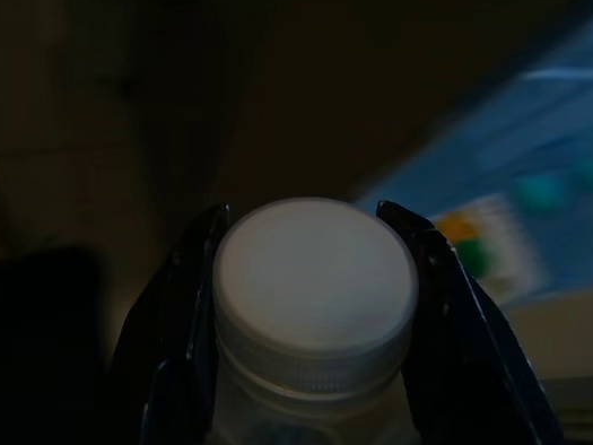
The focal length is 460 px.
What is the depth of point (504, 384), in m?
0.063
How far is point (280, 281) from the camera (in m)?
0.074
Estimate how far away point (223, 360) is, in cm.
7.7
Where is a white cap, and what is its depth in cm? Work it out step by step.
Position in the image: (315, 279)
Edges: (215, 299), (416, 299)
Span in pixels = 416 - 215 = 201 px
Actual span ≈ 3.2 cm
Depth = focal length · actual span / span in pixels = 460 · 3.2 / 201 = 7.3 cm
